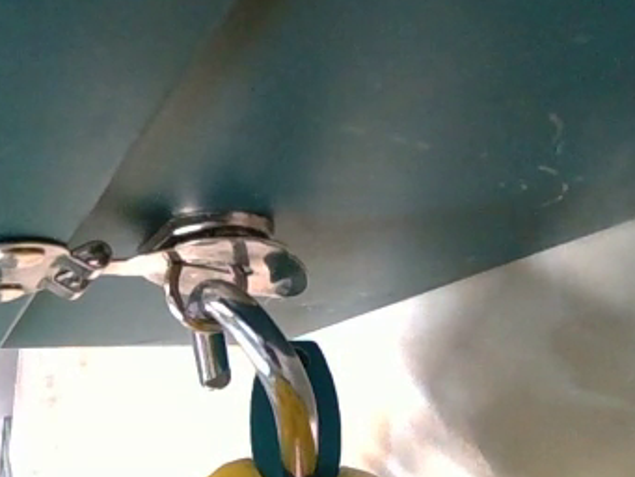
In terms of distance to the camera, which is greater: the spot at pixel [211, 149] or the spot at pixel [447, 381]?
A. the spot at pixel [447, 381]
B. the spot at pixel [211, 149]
A
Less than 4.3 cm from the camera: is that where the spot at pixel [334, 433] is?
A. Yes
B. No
B
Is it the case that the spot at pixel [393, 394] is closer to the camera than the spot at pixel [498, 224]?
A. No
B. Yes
A
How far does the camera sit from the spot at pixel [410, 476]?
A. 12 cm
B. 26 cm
A
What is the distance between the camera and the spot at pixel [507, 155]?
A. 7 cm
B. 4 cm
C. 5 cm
A
